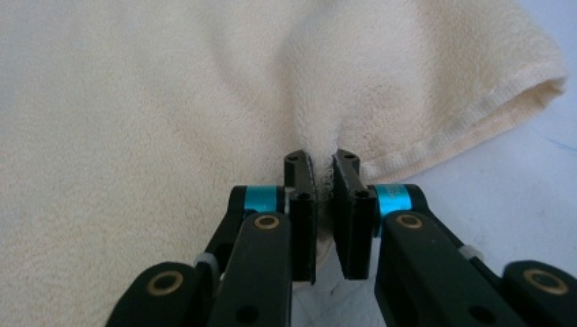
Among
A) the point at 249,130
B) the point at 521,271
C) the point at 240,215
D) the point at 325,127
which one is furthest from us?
the point at 249,130

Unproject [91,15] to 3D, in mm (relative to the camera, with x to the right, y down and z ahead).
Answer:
(-119, -89, 178)

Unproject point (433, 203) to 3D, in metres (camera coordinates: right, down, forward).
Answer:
(0.054, 0.015, 0.109)

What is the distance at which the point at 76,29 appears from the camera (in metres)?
0.17

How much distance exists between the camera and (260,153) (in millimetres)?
124

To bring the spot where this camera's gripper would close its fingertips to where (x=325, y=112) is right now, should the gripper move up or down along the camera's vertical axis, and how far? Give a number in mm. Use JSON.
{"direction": "up", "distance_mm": 25}

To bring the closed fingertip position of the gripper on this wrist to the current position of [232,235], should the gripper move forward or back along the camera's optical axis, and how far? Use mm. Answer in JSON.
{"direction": "back", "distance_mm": 40}

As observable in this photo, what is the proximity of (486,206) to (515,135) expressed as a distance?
0.03 metres

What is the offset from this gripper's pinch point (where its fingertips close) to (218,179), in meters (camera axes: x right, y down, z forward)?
(-0.035, 0.000, 0.000)

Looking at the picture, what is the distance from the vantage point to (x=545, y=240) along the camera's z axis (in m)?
0.10

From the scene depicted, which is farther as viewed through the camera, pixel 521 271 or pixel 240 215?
pixel 240 215

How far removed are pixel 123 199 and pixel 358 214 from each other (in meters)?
0.10

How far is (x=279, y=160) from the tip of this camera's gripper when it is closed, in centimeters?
1.8

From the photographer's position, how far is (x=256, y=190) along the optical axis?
0.279 feet

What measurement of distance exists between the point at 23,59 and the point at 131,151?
0.10 m

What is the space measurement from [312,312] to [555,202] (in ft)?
0.30

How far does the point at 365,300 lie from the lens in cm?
9.5

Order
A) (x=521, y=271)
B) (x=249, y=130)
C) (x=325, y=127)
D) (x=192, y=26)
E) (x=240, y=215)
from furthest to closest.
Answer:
(x=192, y=26)
(x=249, y=130)
(x=325, y=127)
(x=240, y=215)
(x=521, y=271)

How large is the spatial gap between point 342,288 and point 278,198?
38 mm

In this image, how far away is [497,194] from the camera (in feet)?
0.35

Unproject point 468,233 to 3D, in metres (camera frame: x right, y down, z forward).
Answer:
(0.063, 0.024, 0.102)

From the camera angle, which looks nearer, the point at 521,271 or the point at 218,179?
the point at 521,271

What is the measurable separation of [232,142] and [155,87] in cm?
5.7

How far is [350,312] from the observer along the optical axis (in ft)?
0.31

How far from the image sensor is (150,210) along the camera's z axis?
0.12m

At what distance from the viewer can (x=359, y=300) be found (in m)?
0.10

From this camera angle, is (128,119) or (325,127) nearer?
(325,127)
